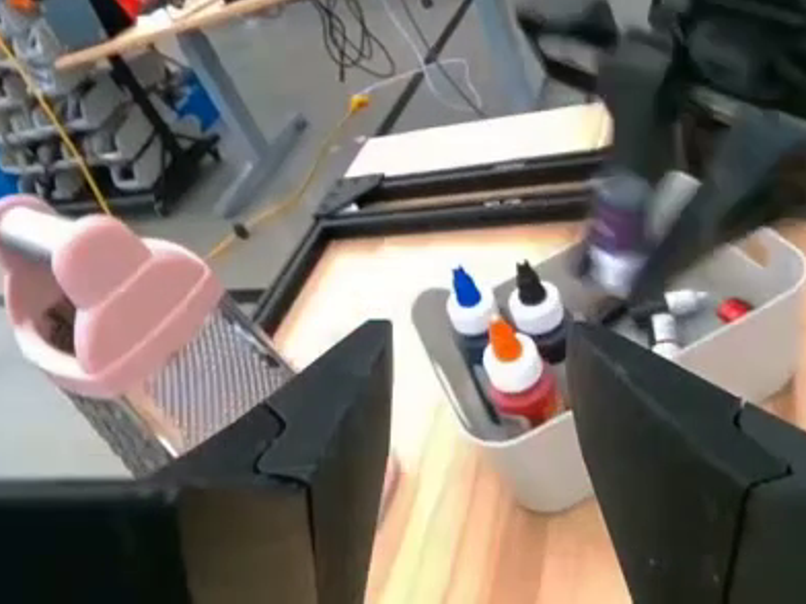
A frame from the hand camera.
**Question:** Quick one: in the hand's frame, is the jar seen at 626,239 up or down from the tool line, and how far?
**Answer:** down: 2.6 cm

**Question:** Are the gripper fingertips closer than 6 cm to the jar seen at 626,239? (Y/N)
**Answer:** N

